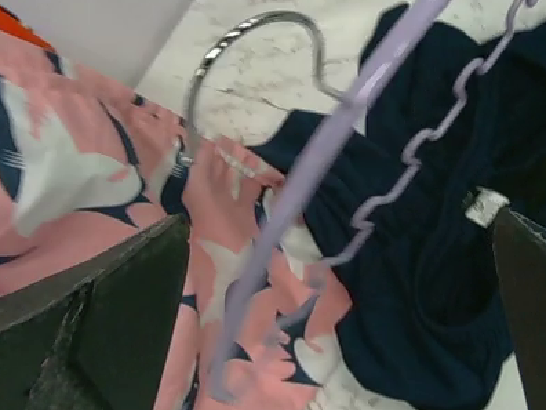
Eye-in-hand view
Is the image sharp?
No, it looks soft, with some blur in the foreground.

Which one is less deep in the scene, the spot at pixel (283, 181) or the spot at pixel (350, 344)?
spot at pixel (350, 344)

I want the one farther from the camera, the spot at pixel (412, 378) or the spot at pixel (32, 250).
spot at pixel (412, 378)

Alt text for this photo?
A lilac hanger with a metal hook is seen above pink patterned and navy fabric on a pale surface.

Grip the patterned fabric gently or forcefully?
Gently

Distance from camera: which is greater, the pink shorts at (35, 171) or the spot at pixel (444, 141)?
spot at pixel (444, 141)

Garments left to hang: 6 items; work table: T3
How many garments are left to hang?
There are 6 items left to hang.

